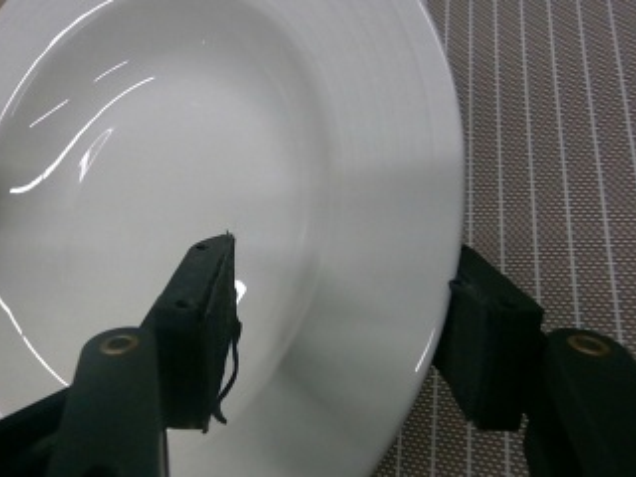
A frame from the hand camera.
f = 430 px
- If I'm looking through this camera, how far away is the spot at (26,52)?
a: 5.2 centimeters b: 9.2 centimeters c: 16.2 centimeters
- c
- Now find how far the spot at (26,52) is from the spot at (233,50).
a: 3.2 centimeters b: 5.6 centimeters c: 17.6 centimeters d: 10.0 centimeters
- d
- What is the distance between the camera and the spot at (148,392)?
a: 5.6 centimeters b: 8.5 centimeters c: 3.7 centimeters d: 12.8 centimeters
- a
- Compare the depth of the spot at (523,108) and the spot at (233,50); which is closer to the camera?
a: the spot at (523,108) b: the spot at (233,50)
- b
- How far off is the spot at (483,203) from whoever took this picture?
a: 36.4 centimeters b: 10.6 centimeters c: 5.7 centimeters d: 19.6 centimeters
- d
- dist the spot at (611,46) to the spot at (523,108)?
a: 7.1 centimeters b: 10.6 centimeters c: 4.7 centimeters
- c
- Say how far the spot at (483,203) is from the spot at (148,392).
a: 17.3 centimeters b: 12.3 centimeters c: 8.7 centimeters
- a
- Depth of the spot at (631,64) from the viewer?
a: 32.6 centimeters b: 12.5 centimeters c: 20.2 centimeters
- c
